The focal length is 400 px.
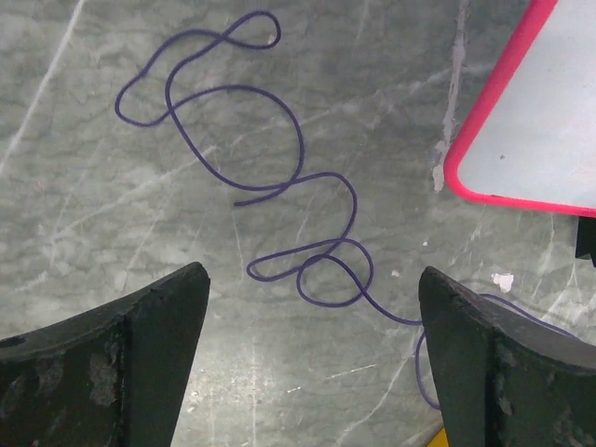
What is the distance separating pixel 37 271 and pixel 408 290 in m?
0.192

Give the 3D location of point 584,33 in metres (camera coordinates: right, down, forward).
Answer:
(0.086, -0.058, 0.114)

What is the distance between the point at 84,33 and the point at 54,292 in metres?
0.129

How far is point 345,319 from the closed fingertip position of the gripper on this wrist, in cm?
7.9

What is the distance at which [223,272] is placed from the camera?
0.700 feet

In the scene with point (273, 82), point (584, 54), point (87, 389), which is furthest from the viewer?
point (273, 82)

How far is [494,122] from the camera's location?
0.482 feet

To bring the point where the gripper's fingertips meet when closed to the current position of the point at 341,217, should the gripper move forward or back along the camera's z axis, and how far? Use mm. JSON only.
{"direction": "forward", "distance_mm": 62}

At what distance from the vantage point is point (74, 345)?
7.9 centimetres

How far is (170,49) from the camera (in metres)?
0.201

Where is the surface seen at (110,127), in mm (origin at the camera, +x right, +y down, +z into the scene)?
(-92, -47, 204)

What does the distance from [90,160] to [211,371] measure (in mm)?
124

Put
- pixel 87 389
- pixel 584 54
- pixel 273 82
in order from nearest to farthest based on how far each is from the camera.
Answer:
pixel 87 389 < pixel 584 54 < pixel 273 82

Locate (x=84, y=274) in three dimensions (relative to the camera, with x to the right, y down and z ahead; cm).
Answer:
(-10.8, 2.6, 21.2)

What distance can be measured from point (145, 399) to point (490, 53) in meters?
0.216

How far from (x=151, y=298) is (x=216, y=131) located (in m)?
0.116

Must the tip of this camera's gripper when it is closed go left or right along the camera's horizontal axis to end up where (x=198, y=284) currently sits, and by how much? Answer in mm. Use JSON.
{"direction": "left", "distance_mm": 39}

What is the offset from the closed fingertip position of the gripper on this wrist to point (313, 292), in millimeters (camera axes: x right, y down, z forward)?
(3, 19, 66)

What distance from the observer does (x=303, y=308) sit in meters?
0.216

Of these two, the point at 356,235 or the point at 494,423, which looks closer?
the point at 494,423

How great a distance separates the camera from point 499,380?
7.7cm

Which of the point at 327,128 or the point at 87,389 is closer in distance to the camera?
the point at 87,389

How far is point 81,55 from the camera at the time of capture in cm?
20.1

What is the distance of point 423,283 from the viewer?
14.0cm

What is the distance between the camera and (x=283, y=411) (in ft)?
0.730

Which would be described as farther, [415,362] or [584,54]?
[415,362]

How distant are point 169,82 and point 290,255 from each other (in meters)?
0.105
